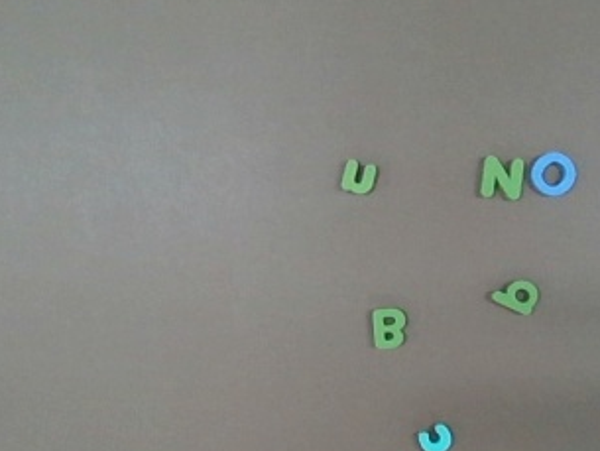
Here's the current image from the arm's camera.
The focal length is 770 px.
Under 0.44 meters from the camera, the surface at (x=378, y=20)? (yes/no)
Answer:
No.
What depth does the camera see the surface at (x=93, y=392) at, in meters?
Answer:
~0.611 meters.
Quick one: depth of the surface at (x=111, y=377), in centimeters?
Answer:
~61.0 centimeters.
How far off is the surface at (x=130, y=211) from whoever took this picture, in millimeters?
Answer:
~609 millimeters.
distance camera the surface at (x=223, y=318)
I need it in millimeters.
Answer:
~603 millimeters.
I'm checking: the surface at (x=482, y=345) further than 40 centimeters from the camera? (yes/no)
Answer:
Yes.
